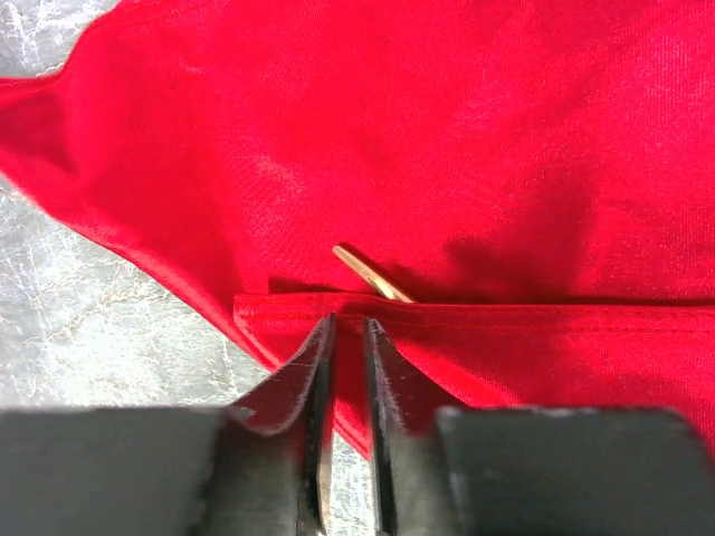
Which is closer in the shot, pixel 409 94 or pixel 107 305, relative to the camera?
pixel 409 94

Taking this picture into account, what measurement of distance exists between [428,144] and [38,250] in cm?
21.3

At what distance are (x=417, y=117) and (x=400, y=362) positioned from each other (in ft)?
0.240

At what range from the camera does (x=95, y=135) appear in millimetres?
176

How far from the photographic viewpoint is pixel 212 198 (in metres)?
0.166

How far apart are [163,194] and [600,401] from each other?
168 mm

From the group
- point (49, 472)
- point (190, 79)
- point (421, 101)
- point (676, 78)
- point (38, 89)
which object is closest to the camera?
point (49, 472)

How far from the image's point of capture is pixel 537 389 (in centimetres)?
13.0

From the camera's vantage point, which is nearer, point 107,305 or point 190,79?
point 190,79

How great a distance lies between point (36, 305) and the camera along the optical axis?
0.788 feet

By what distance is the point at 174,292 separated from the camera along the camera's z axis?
7.04 inches

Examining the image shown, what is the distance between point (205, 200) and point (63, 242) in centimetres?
10.2

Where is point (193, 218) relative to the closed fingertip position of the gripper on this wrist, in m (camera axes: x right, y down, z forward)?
(-0.061, -0.041, 0.021)

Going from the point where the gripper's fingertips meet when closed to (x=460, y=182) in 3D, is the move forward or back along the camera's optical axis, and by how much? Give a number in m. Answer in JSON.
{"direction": "back", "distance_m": 0.019}

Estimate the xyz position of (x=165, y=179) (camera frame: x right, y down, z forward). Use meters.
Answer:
(-0.074, -0.035, 0.171)

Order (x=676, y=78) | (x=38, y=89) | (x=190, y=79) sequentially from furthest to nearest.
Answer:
(x=38, y=89) → (x=190, y=79) → (x=676, y=78)

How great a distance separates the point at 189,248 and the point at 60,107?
0.274ft

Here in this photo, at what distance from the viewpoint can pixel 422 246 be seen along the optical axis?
5.44 inches

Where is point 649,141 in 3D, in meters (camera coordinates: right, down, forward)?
(0.075, -0.032, 0.109)

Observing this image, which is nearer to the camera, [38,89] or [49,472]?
[49,472]

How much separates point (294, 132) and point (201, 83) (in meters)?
0.042

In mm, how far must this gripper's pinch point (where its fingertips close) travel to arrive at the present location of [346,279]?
17

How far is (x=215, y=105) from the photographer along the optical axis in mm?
157

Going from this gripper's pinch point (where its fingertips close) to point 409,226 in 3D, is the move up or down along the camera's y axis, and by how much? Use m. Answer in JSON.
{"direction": "up", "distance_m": 0.034}

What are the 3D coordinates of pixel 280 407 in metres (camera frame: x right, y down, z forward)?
(-0.013, 0.025, 0.079)

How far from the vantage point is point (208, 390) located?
0.198 metres

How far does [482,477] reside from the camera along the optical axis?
42mm
